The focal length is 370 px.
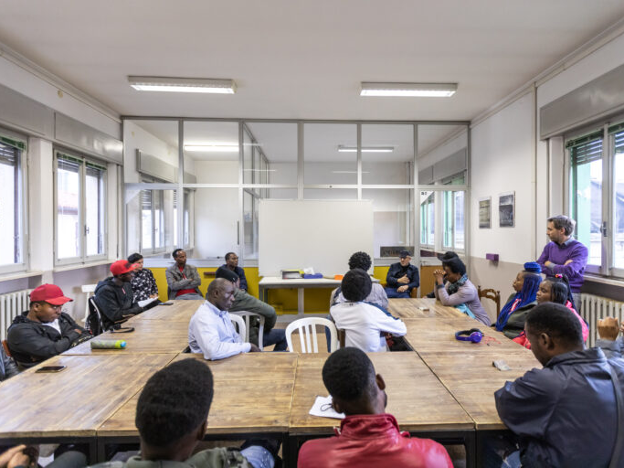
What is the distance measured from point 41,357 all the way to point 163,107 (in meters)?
4.21

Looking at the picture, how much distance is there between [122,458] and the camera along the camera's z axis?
6.77 ft

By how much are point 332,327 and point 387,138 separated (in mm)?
4794

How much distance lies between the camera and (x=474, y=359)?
81.1 inches

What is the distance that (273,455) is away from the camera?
1602 millimetres

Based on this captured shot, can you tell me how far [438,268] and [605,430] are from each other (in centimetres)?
530

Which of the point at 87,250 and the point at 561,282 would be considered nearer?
the point at 561,282

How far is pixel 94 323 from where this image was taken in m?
3.71

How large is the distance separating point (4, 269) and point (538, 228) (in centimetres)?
600

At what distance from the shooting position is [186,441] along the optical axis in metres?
1.02

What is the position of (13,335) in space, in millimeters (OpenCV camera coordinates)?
(-1901, 649, 2422)

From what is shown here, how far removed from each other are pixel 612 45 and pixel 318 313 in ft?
16.4

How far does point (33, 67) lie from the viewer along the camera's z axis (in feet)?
13.8

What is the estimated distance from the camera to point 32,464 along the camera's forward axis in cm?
138

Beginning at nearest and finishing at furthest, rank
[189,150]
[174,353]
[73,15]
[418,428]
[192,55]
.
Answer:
[418,428]
[174,353]
[73,15]
[192,55]
[189,150]

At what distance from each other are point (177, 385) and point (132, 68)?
432 cm

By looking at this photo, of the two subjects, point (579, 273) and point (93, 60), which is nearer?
point (579, 273)

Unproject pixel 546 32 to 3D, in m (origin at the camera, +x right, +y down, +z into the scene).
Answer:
(2.18, -1.87, 3.33)

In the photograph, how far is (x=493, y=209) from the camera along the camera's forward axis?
5426 mm

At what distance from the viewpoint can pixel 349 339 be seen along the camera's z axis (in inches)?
95.8

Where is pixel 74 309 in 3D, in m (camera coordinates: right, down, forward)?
(-3.20, 1.02, 5.10)

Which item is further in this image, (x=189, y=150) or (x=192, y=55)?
(x=189, y=150)

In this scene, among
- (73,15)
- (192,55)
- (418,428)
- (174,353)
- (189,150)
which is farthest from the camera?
(189,150)
